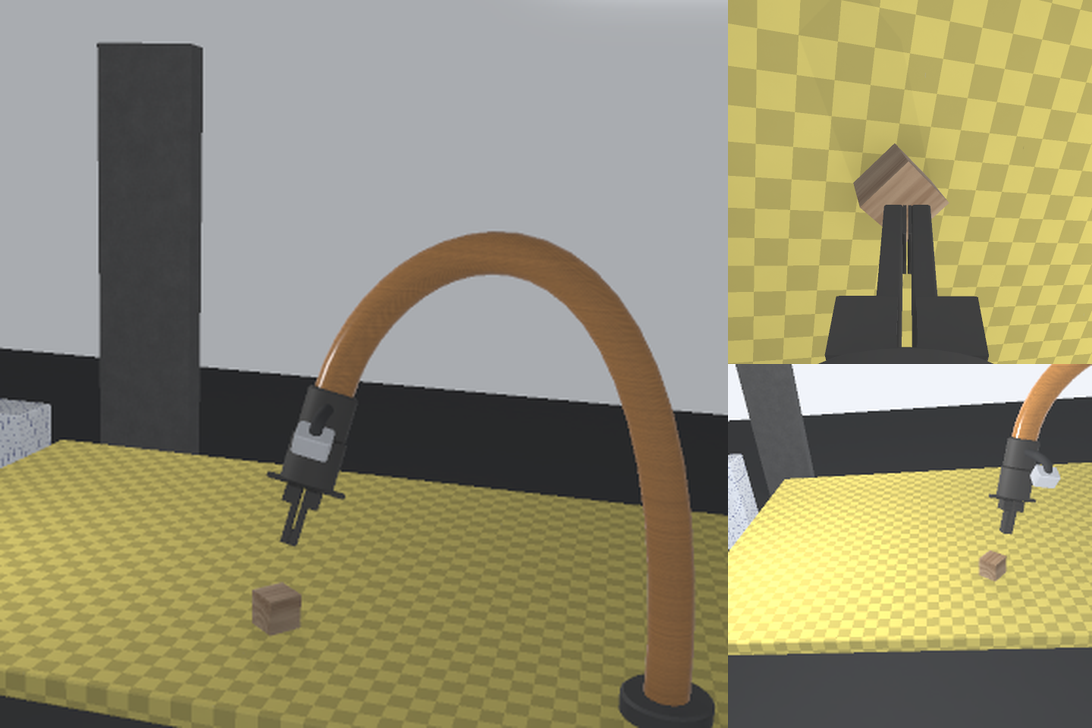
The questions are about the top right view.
Input: Distance between the spot at pixel <920, 95> and the cube located at <896, 186> please
Output: approximately 6.6 cm
Input: Any idea how far the spot at pixel <817, 133> is from the spot at pixel <947, 139>?
Output: approximately 9.0 cm
Input: Camera-to-cube located at <896, 186> range?
Output: approximately 21.4 cm
Input: What's the z-distance of the spot at pixel <817, 133> from the camera?
Output: approximately 23.1 cm
Input: how far is it the spot at pixel <1059, 337> to the spot at pixel <747, 20>
Output: approximately 38.4 cm
Input: What's the depth to the spot at pixel <1059, 337>?
Output: approximately 36.5 cm
Input: Which is nearer to us in this shot, the spot at pixel <947, 139> or the spot at pixel <747, 20>?
Output: the spot at pixel <747, 20>
Input: What depth would a depth sensor at the camera report for the spot at pixel <973, 106>?
Output: approximately 25.0 cm
